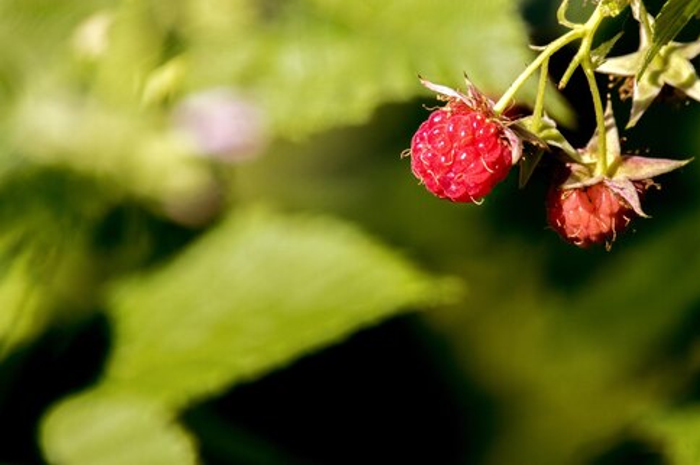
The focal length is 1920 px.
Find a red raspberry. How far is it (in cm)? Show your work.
Position in the image: (462, 152)
Edges: (410, 152), (515, 155)
Apparent size = sqrt((515 - 410)**2 + (155 - 152)**2) = 105 px
Actual size ~ 1.5 cm
Distance from the camera = focal length * actual size / apparent size = 1920 * 1.5 / 105 = 27.4 cm
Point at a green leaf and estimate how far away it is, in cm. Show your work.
Position in the image: (253, 302)
Edges: (114, 345), (456, 285)
Apparent size = sqrt((456 - 114)**2 + (345 - 285)**2) = 347 px
Actual size ~ 7.2 cm
Distance from the camera = focal length * actual size / apparent size = 1920 * 7.2 / 347 = 39.8 cm
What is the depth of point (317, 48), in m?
0.404
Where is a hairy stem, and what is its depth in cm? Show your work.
Position in the image: (537, 67)
Edges: (493, 110), (582, 25)
Apparent size = sqrt((582 - 493)**2 + (110 - 25)**2) = 123 px
Actual size ~ 1.7 cm
Distance from the camera = focal length * actual size / apparent size = 1920 * 1.7 / 123 = 26.5 cm
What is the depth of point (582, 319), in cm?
41.1
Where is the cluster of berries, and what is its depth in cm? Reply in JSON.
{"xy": [603, 169], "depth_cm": 27.5}
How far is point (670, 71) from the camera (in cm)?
27.3
